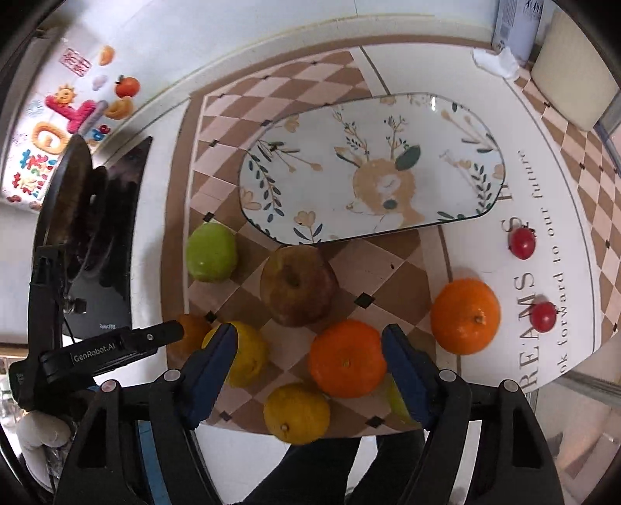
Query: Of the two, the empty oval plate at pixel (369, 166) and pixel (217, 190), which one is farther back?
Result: Looks like pixel (217, 190).
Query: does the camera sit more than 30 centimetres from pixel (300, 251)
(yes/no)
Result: No
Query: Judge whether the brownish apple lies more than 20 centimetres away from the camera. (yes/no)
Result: No
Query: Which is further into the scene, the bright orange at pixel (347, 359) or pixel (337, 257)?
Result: Pixel (337, 257) lies farther out.
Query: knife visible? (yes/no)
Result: No
